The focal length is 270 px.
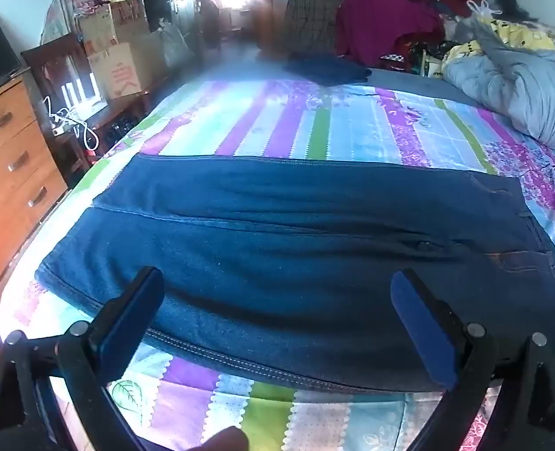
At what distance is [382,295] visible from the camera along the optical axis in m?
0.315

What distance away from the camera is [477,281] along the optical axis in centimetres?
32.2

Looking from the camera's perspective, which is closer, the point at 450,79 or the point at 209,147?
the point at 209,147

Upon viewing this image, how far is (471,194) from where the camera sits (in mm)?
452

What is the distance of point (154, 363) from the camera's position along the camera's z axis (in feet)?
0.836

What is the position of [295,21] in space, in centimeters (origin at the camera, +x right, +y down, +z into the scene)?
(11.5, -124.6, 132.5)

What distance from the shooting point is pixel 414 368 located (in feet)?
0.811

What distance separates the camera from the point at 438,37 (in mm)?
1032

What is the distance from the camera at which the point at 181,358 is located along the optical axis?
26.2cm

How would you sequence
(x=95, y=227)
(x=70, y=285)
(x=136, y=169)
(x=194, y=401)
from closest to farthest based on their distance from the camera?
(x=194, y=401)
(x=70, y=285)
(x=95, y=227)
(x=136, y=169)

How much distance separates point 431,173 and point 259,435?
543mm

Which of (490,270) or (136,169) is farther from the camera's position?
(136,169)

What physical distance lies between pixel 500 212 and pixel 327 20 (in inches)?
58.41

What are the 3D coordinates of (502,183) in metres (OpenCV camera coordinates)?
(0.544, -0.086, 0.481)

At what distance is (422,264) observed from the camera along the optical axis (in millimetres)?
347

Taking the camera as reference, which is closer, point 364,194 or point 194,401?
point 194,401

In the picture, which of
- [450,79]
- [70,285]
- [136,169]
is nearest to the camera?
[70,285]

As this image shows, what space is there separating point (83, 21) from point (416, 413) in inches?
69.16

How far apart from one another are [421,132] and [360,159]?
0.848 feet

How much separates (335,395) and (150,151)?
565 mm

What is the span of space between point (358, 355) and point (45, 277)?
459mm

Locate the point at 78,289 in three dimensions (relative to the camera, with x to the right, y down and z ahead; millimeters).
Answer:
(-281, 97, 305)

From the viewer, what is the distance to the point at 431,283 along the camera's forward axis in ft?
1.070
